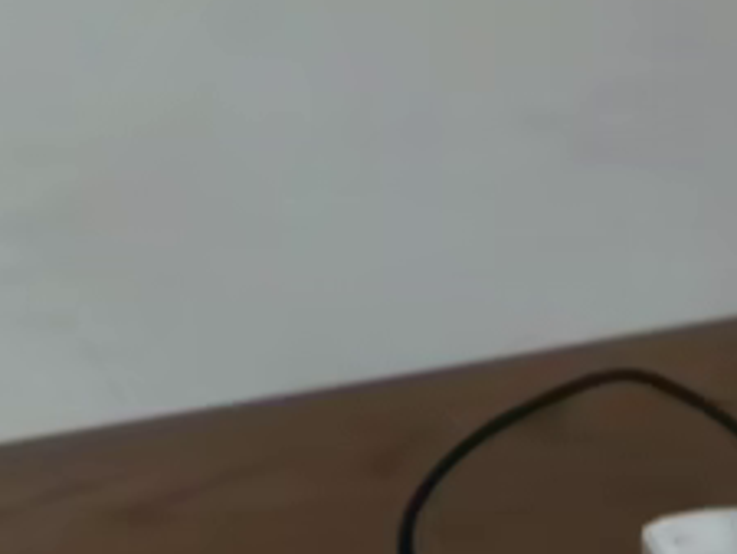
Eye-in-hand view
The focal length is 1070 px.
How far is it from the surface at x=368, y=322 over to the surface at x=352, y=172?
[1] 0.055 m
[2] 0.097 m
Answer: [2]
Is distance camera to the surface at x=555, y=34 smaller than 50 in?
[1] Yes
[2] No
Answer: [1]
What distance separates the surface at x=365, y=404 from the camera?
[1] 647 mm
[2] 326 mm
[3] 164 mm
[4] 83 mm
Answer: [1]
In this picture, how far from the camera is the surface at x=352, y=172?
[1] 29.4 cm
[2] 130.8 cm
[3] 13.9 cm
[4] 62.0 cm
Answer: [4]
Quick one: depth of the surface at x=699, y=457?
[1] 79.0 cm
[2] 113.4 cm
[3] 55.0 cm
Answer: [3]
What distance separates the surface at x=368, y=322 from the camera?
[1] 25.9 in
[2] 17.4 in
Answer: [1]
